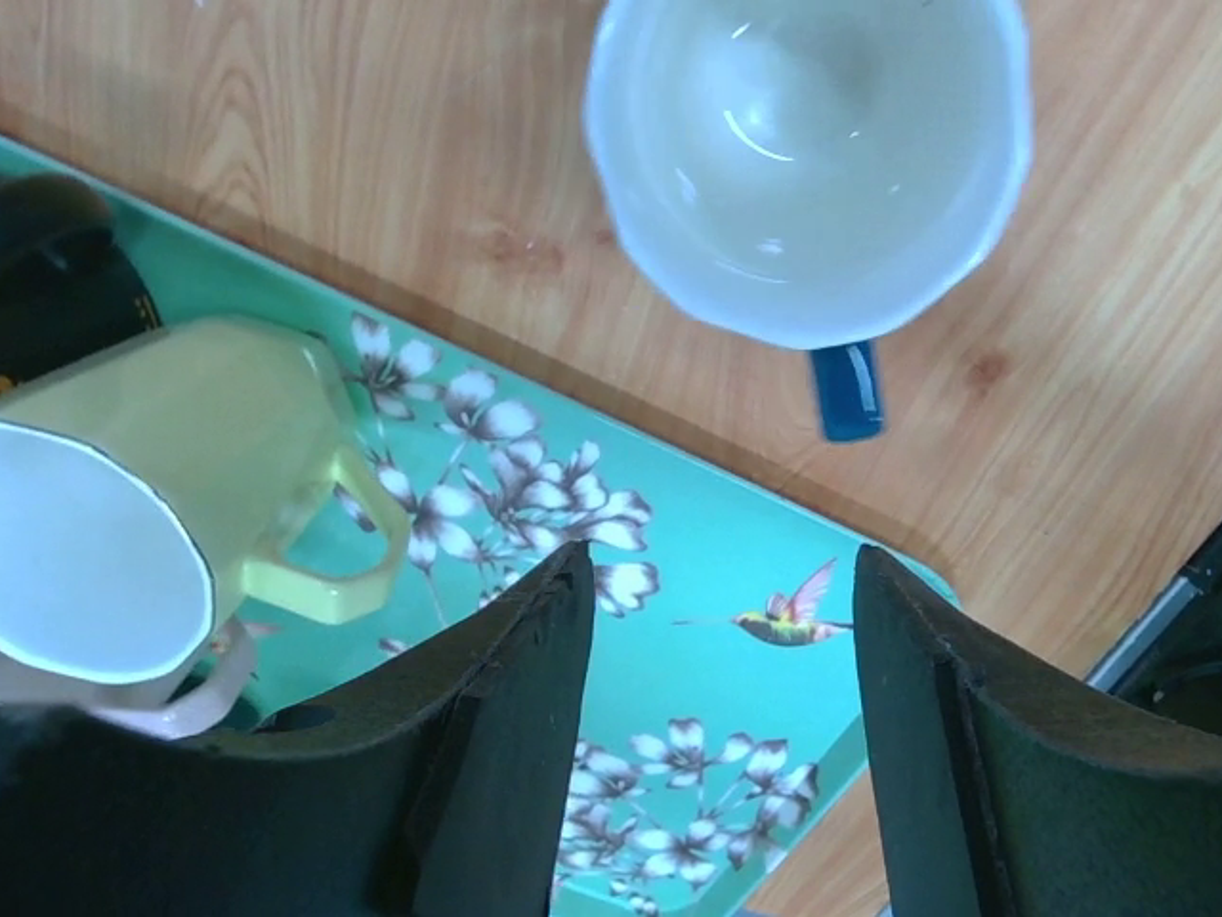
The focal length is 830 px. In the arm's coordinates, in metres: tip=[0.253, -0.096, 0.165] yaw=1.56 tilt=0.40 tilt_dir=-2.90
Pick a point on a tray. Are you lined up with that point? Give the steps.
Tray: at (718, 749)
Spot straight below the gripper: (771, 298)
Offset right in the image ≈ -0.016 m
Offset up in the image ≈ -0.225 m
Image right, in the arm's axes = (cos(yaw), sin(yaw)) = (cos(1.56), sin(1.56)) = (0.011, 1.000)
Image up, in the arm's axes = (-sin(yaw), cos(yaw)) = (-1.000, 0.011)
Move = offset right · image right + offset up · image up = -0.016 · (0.011, 1.000) + (-0.225) · (-1.000, 0.011) = (0.225, -0.018) m
Goal = tip + move = (0.253, -0.096) + (0.225, -0.018) = (0.478, -0.114) m
Distance to move = √(0.225² + (-0.018)²) = 0.226 m
Lined up (within 0.02 m)? 0.226 ≥ 0.02, so no
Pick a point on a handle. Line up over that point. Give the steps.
Handle: at (860, 425)
Spot straight below the gripper: (771, 298)
Offset right in the image ≈ 0.027 m
Offset up in the image ≈ 0.001 m
Image right, in the arm's axes = (cos(yaw), sin(yaw)) = (cos(1.56), sin(1.56)) = (0.011, 1.000)
Image up, in the arm's axes = (-sin(yaw), cos(yaw)) = (-1.000, 0.011)
Move = offset right · image right + offset up · image up = 0.027 · (0.011, 1.000) + 0.001 · (-1.000, 0.011) = (-0.001, 0.027) m
Goal = tip + move = (0.253, -0.096) + (-0.001, 0.027) = (0.252, -0.069) m
Distance to move = √((-0.001)² + 0.027²) = 0.027 m
Lined up to begin with (within 0.02 m)? 0.027 ≥ 0.02, so no
